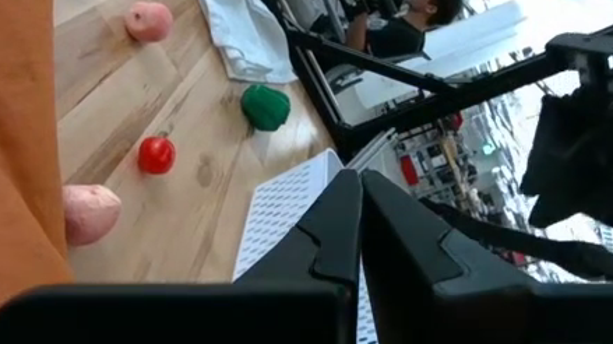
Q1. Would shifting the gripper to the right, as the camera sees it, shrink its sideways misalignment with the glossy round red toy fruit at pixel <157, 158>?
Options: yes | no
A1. no

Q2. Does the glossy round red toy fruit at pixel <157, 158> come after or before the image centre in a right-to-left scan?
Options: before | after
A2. after

